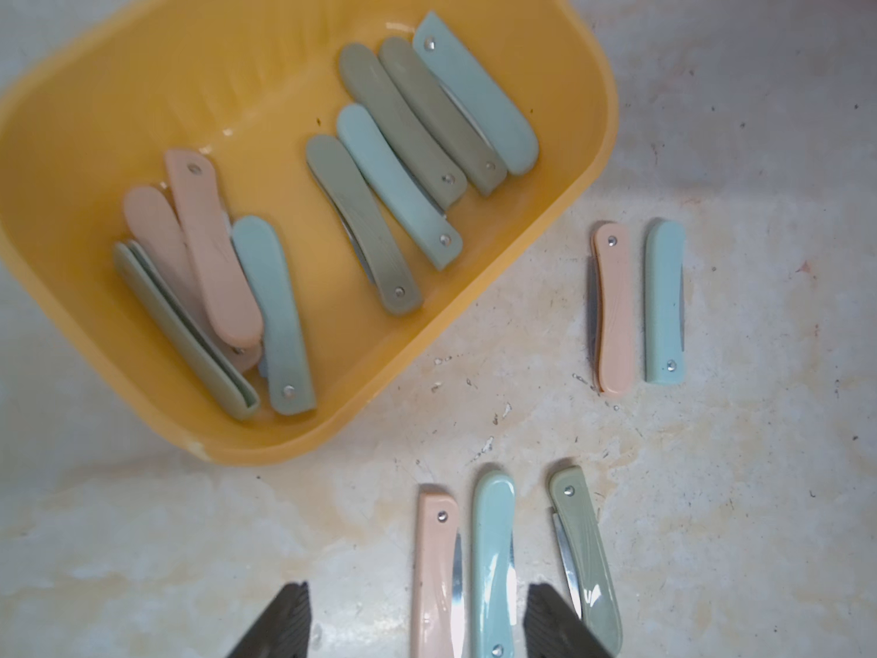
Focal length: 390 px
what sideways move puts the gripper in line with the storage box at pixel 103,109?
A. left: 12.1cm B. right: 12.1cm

A

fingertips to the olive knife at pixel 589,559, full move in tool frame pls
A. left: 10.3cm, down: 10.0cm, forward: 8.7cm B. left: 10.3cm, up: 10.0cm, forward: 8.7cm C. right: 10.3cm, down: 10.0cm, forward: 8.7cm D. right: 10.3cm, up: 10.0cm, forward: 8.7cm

C

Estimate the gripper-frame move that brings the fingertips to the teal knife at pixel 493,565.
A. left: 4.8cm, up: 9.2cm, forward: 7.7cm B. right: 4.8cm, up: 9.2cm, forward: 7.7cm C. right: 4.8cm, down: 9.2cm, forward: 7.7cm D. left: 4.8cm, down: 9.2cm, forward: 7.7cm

C

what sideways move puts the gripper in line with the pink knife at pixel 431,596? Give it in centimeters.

right: 1.5cm

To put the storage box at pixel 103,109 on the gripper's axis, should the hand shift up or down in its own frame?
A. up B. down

A

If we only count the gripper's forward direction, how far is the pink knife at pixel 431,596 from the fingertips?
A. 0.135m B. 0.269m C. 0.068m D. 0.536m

C

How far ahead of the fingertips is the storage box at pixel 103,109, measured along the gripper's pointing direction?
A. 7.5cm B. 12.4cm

B

